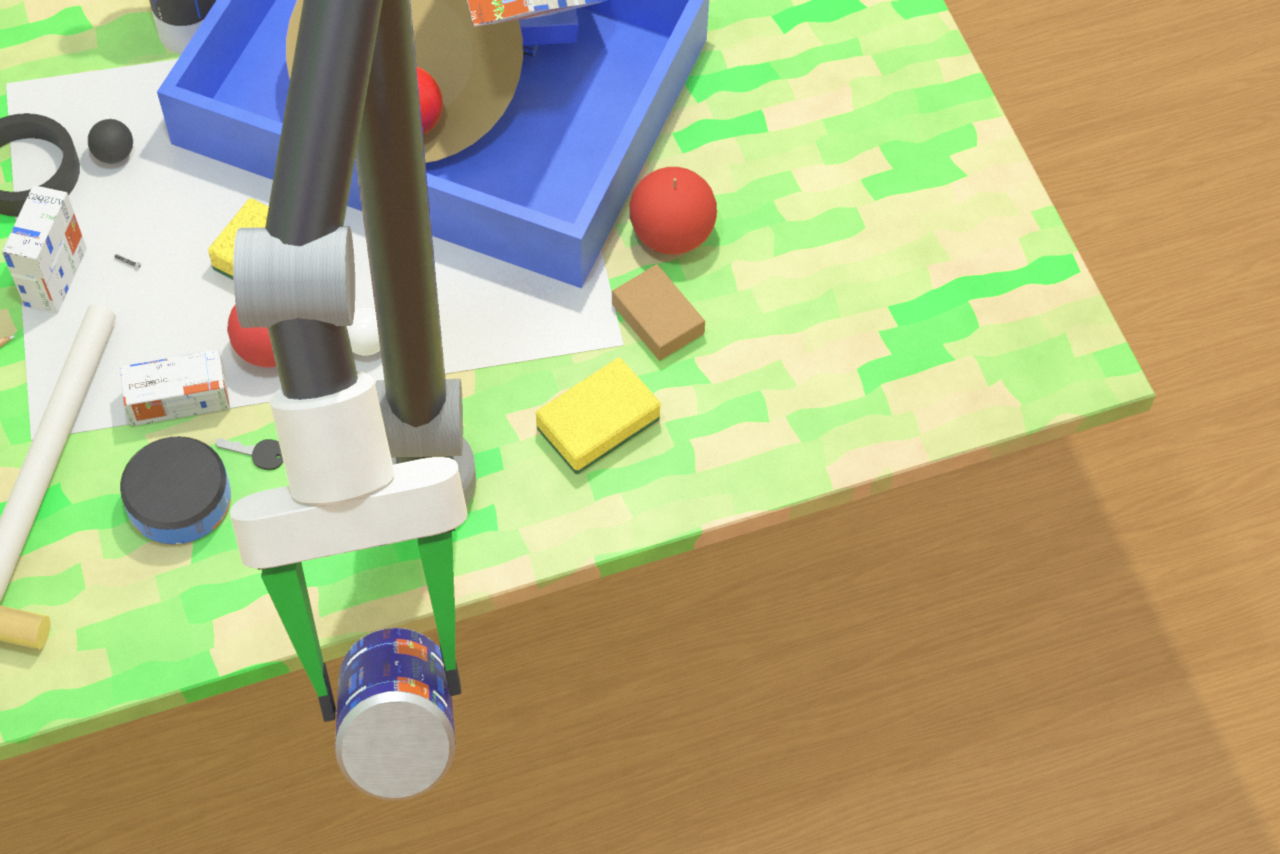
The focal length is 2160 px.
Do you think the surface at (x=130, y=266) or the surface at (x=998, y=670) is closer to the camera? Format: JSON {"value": "surface at (x=130, y=266)"}
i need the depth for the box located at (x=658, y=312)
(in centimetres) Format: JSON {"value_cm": 183}
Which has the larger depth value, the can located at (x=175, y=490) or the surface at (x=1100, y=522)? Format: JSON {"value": "surface at (x=1100, y=522)"}
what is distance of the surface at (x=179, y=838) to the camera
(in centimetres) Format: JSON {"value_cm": 232}
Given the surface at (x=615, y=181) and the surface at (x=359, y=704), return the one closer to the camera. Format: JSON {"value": "surface at (x=359, y=704)"}
